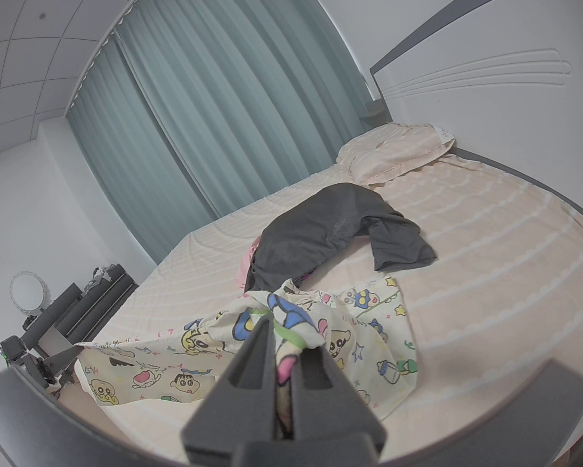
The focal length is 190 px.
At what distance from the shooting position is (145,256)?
7.905ft

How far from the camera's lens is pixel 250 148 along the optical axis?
1.50 meters

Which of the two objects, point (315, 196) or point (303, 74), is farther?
point (303, 74)

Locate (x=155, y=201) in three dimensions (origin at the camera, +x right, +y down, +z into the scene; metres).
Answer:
(-1.578, -0.346, 1.913)

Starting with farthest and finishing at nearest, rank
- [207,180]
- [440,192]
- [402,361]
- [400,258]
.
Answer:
[207,180], [440,192], [400,258], [402,361]

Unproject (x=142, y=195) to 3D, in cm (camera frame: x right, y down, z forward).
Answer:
(-178.4, -42.7, 189.2)

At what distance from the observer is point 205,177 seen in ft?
5.55

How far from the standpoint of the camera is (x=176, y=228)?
206.9 centimetres

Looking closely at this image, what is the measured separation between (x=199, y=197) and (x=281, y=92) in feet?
4.16

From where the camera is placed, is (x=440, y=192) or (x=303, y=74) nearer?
(x=440, y=192)

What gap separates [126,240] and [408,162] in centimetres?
319.9

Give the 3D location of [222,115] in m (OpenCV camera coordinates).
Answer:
(-0.564, -0.973, 1.370)

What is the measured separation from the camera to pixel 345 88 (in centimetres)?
124.9

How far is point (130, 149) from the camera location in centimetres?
158.8

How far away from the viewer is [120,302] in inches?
74.54

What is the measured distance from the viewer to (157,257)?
2424mm

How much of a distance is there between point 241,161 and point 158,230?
59.47 inches

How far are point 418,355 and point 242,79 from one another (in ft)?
5.81

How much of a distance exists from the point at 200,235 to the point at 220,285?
0.90 m

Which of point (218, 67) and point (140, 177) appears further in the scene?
point (140, 177)

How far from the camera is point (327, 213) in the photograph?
1.743 ft

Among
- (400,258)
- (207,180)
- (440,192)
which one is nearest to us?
(400,258)

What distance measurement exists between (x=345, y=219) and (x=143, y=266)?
2.99m
